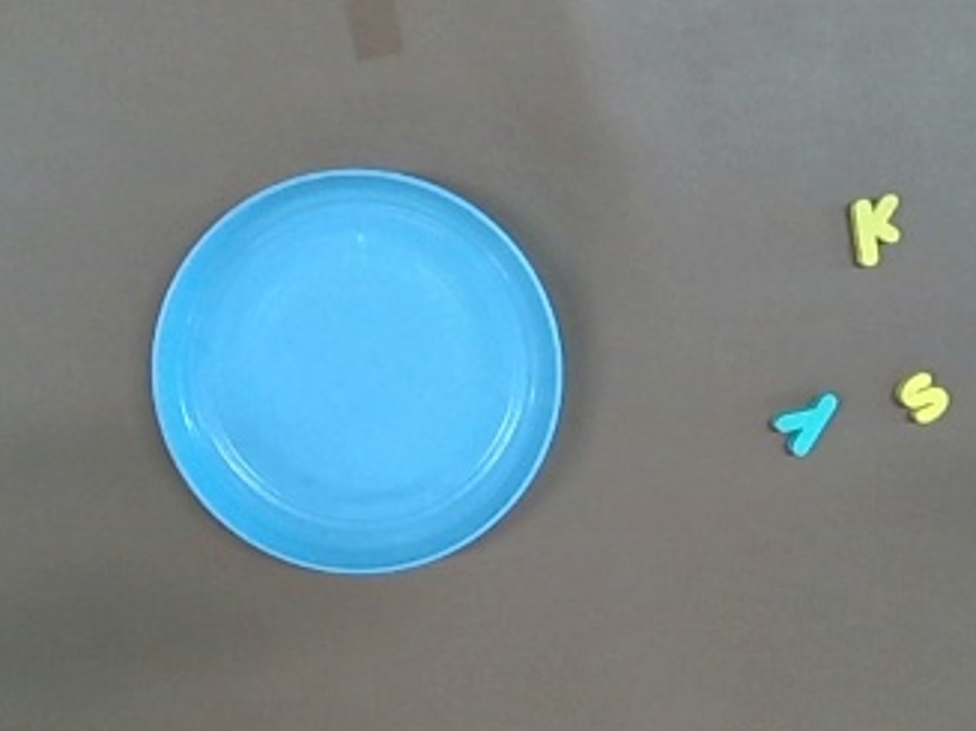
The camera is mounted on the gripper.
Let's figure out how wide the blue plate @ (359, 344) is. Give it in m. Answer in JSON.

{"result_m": 0.20}

